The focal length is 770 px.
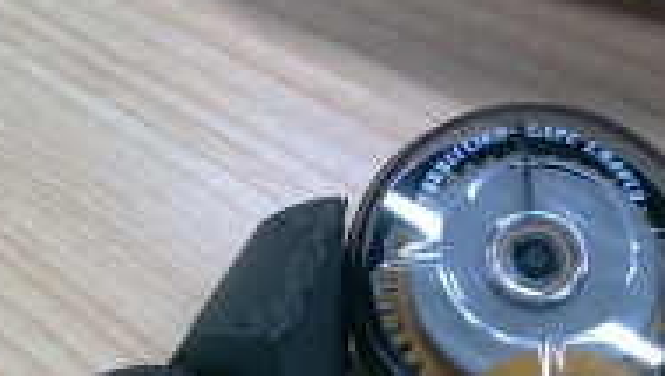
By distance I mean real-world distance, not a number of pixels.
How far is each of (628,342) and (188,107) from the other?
0.298 ft

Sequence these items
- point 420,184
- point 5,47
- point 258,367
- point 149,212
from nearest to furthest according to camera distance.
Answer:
point 258,367 < point 420,184 < point 149,212 < point 5,47

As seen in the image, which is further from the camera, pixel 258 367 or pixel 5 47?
pixel 5 47

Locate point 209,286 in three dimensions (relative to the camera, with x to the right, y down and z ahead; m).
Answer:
(-0.018, 0.015, 0.122)

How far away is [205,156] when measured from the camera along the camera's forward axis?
13.6 cm

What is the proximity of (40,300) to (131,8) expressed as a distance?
6.2cm

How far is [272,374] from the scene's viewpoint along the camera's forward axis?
0.07m

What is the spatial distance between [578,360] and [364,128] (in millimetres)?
65

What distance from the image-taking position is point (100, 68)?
15.2cm

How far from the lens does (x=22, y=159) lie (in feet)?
0.47

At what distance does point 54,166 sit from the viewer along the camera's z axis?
0.14 metres

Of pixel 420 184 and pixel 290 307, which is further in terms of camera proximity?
pixel 420 184

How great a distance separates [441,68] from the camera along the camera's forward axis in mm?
137

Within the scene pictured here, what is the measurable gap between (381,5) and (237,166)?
0.04 m

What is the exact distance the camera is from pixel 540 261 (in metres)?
0.09

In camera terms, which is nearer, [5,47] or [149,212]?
[149,212]

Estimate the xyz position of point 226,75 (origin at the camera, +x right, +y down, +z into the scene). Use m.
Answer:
(-0.018, -0.020, 0.145)

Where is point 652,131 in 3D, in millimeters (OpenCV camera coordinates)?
(54, -10, 122)

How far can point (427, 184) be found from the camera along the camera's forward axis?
9.4cm

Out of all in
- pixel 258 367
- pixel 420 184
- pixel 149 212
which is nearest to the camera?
pixel 258 367

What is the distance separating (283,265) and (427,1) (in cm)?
8.1

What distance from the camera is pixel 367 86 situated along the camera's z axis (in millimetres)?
138

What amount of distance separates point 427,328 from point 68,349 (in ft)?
0.20
